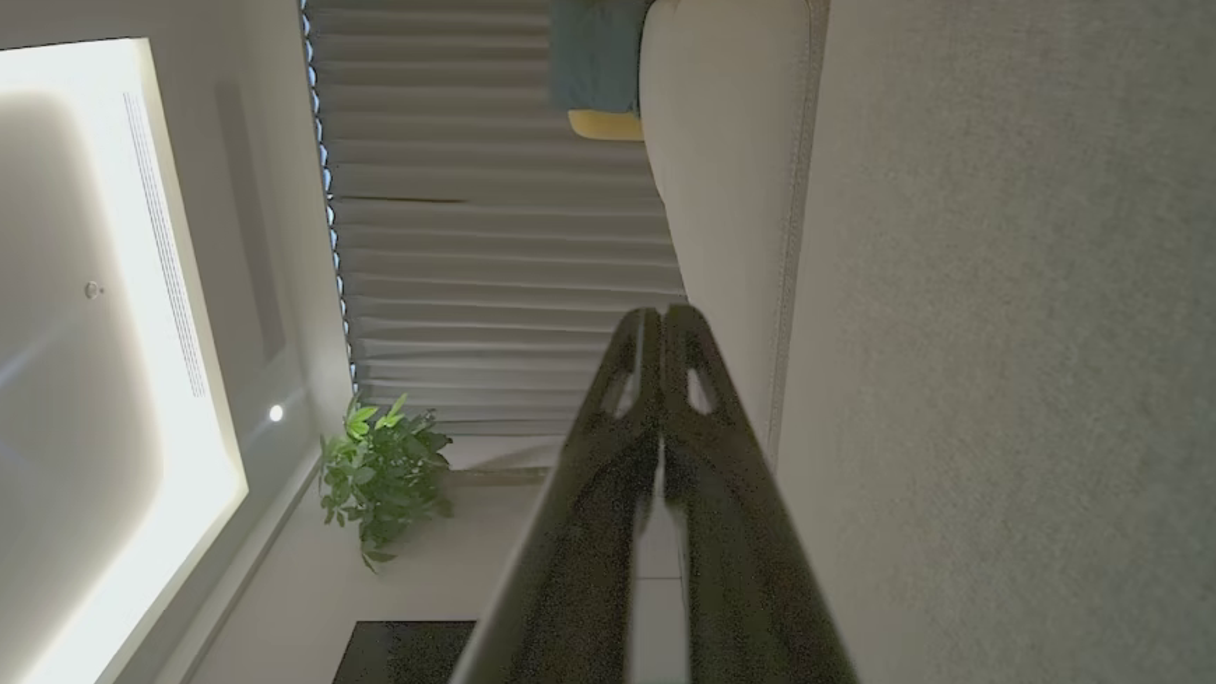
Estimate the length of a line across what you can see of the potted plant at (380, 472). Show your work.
Real size ~ 73.8 cm
Endpoints: (326, 513), (437, 430)
Apparent size = sqrt((437 - 326)**2 + (513 - 430)**2) = 139 px
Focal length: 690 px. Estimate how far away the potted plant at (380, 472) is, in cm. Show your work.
Depth = focal length * real size / apparent size = 690 * 73.8 / 139 = 366.3 cm
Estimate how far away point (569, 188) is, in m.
3.923
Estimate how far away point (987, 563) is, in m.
0.206
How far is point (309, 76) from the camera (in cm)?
364.4
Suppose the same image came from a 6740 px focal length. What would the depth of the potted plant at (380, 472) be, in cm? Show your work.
Depth = focal length * real size / apparent size = 6740 * 73.8 / 139 = 3578.5 cm
